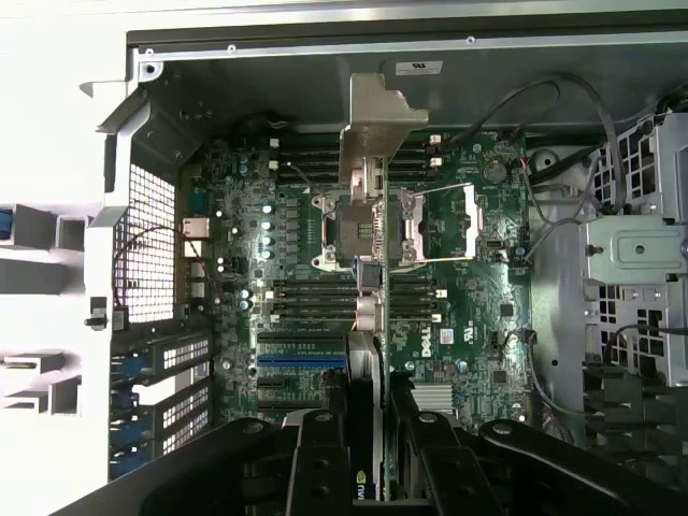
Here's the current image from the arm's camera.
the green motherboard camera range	379 millimetres.
